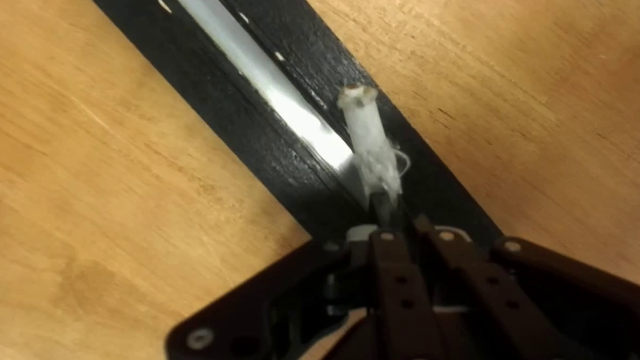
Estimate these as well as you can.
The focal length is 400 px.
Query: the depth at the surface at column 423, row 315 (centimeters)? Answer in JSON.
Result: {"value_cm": 8.4}
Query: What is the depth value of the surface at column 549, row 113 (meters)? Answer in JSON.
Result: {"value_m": 0.234}
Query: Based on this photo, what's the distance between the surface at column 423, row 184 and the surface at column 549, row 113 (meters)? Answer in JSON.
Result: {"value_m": 0.106}
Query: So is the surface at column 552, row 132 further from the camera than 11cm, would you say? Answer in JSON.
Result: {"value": true}
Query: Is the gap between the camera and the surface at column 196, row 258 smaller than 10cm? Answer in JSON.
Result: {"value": false}
